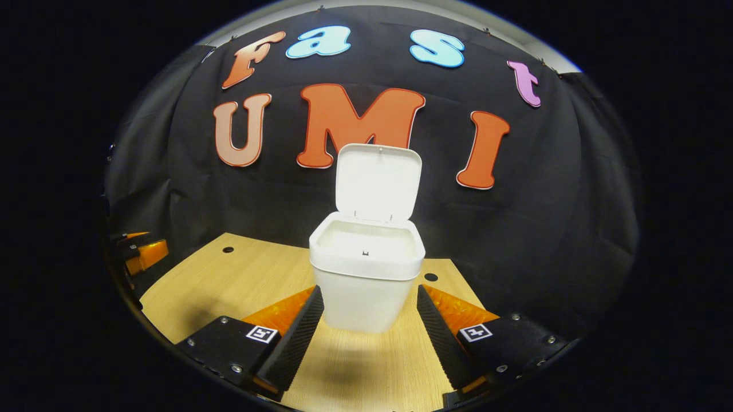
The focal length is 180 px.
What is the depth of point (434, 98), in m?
0.393
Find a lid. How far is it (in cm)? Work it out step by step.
Position in the image: (378, 169)
Edges: (336, 177), (418, 187)
Size in pixels = √((418 - 336)² + (187 - 177)²) = 83 px
Physical size ≈ 18.0 cm
Distance from the camera = focal length · physical size / size in pixels = 180 · 18.0 / 83 = 39.0 cm
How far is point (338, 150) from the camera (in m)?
0.474
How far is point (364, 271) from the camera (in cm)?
24.9
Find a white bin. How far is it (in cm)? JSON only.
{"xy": [350, 270], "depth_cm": 25.1}
